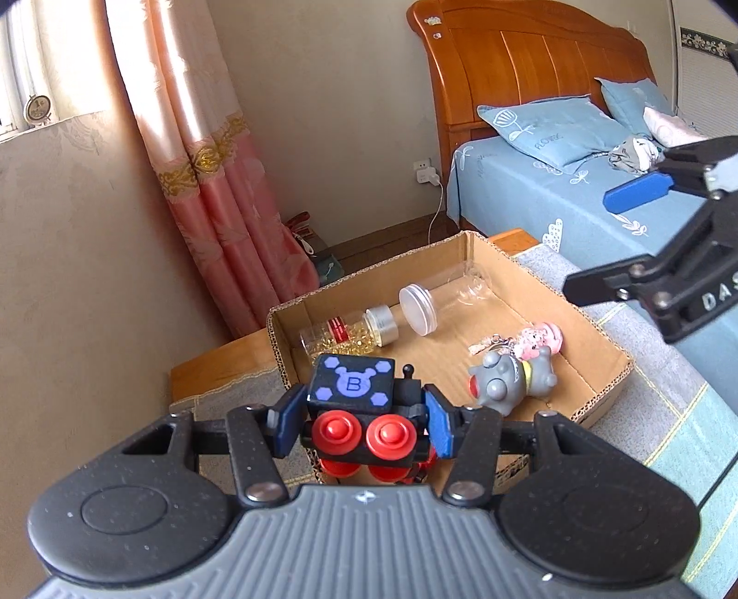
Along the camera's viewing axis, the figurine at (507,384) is 25.0cm out.
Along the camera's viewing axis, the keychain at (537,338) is 28.1cm out.
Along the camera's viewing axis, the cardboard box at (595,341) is 24.7cm out.
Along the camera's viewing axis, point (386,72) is 108.0cm out.
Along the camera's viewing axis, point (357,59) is 102.1cm out.
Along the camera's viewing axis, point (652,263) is 9.7cm out.
